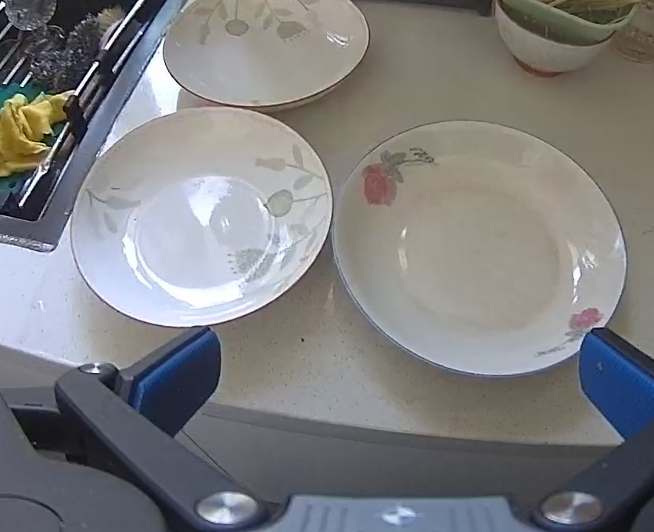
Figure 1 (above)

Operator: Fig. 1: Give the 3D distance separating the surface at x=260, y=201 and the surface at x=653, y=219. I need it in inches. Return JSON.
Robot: {"answer_in": 12.4}
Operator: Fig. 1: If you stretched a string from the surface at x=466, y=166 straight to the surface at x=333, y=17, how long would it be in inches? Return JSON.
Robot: {"answer_in": 8.1}
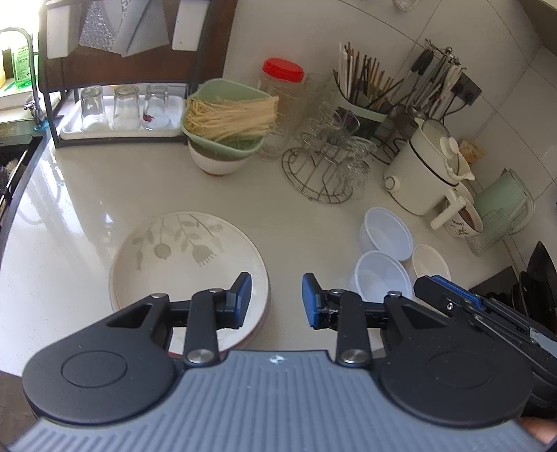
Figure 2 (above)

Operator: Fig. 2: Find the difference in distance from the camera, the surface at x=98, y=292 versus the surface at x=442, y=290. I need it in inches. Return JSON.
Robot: {"answer_in": 4.3}
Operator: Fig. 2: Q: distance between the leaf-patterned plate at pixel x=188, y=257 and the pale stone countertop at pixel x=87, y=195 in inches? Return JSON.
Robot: {"answer_in": 8.4}
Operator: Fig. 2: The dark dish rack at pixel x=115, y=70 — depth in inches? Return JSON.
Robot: {"answer_in": 14.4}
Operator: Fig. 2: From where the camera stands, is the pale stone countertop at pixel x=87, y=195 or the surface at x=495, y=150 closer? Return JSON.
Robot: {"answer": "pale stone countertop at pixel x=87, y=195"}
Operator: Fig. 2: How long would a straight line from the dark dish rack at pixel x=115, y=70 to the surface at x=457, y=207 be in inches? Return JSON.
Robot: {"answer_in": 31.0}
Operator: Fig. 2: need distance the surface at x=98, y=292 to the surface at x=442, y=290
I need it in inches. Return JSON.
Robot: {"answer_in": 14.6}
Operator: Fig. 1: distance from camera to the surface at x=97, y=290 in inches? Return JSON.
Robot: {"answer_in": 14.0}
